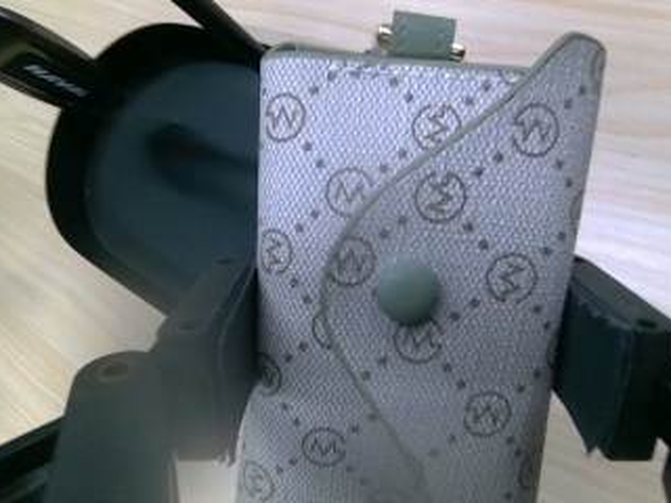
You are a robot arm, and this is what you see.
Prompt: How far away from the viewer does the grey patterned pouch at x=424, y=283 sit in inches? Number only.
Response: 2.9

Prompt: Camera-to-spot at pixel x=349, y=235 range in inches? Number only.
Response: 3.0

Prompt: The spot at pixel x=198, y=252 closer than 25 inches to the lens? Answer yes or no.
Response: Yes.

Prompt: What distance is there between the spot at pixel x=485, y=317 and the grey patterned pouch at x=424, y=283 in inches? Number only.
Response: 0.5

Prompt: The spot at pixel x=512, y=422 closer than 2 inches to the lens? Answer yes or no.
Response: No.

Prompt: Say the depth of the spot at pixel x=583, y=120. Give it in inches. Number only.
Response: 2.7

